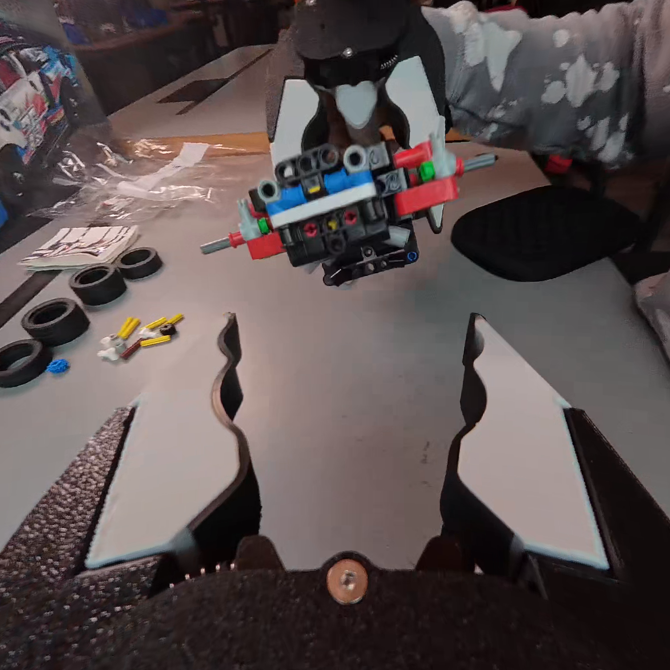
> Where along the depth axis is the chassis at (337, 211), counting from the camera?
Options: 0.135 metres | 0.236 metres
0.135 metres
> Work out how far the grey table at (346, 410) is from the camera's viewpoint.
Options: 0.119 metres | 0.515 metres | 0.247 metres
0.247 metres
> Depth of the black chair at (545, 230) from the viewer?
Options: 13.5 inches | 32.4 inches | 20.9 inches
13.5 inches
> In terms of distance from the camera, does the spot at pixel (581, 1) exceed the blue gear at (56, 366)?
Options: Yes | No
Yes
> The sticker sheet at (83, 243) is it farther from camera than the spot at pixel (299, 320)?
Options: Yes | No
Yes
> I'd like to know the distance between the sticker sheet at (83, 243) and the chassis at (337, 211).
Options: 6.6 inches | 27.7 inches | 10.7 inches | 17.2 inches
17.2 inches
